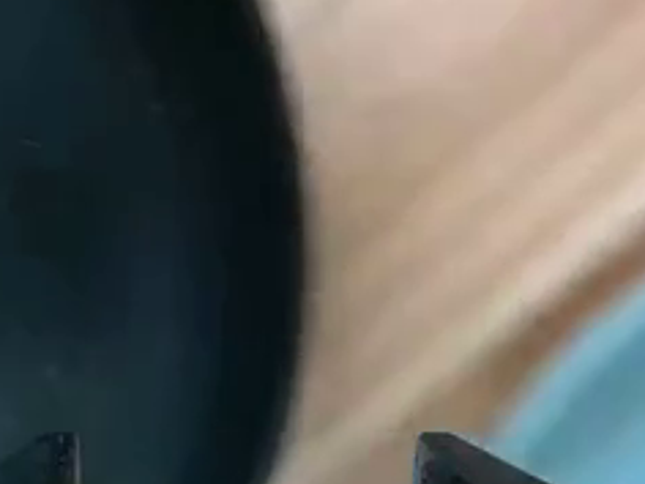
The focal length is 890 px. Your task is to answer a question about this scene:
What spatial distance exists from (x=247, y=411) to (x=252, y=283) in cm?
2.2

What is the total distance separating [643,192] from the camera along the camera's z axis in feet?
0.55

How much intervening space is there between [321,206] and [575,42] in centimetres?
5.0

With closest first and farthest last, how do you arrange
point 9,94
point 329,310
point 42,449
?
point 42,449 → point 9,94 → point 329,310

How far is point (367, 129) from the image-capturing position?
153 millimetres

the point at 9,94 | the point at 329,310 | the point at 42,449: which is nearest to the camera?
the point at 42,449

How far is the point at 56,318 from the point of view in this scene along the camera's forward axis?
141 mm

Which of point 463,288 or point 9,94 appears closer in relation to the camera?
point 9,94

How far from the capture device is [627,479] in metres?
0.17

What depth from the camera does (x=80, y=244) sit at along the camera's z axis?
14.1 centimetres

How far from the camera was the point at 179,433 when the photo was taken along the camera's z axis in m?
0.15

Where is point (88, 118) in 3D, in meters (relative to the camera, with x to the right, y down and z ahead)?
(-0.037, -0.020, 0.139)

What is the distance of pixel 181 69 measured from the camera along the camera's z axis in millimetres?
141

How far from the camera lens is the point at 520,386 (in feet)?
0.54

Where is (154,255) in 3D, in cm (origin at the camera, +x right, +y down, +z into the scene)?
(-2.8, 0.2, 14.4)

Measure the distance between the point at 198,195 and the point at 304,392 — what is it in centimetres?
4.1

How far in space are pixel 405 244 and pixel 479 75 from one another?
3.0 centimetres

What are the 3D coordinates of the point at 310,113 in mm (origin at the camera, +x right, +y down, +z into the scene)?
(-3, -21, 150)

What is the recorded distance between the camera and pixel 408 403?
0.531ft

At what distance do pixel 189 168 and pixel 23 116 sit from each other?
28 millimetres

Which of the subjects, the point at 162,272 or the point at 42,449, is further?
the point at 162,272

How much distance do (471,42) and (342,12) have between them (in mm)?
22

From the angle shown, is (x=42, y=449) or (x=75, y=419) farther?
(x=75, y=419)
